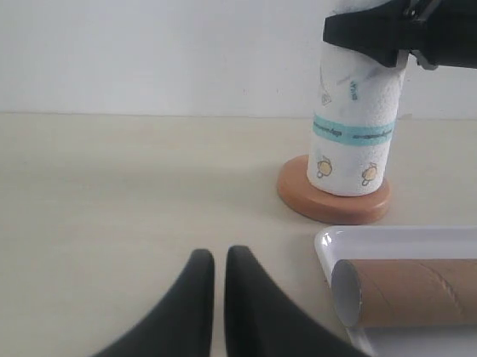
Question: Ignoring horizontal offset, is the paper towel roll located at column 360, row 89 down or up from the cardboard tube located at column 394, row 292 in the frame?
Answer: up

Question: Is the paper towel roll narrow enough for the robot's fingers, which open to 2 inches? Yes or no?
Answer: no

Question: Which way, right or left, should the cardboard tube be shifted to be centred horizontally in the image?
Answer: left

